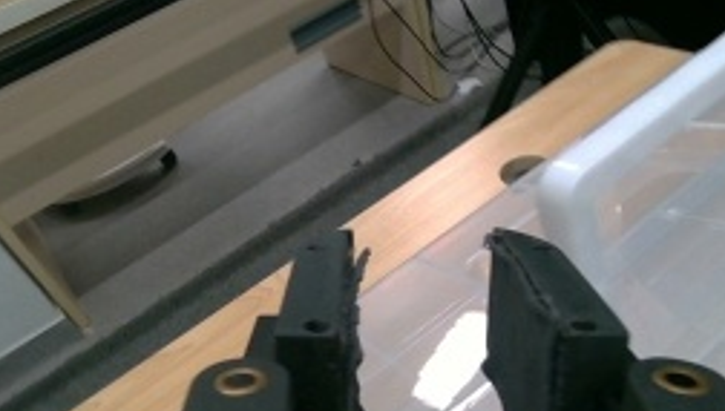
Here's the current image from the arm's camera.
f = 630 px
please estimate depth for point x=640, y=84
(Unit: centimetres)

65 centimeters.

What distance separates point x=165, y=58 from point x=243, y=182 in centimetres?

49 centimeters.

Guess how far point x=286, y=35 is from the lens. (Unit: centimetres)

153 centimeters.

Is point x=579, y=400 nearer the camera than point x=165, y=58 is? (Y/N)

Y.

At what distance from the camera does point x=148, y=211 appear in centimetres?

180 centimeters.

How do point x=243, y=182 and point x=162, y=122 compare, which is closer to the camera?

Point x=162, y=122.

Calculate the distance from point x=640, y=84 to point x=579, y=400. (Unit: centimetres)

64 centimeters.

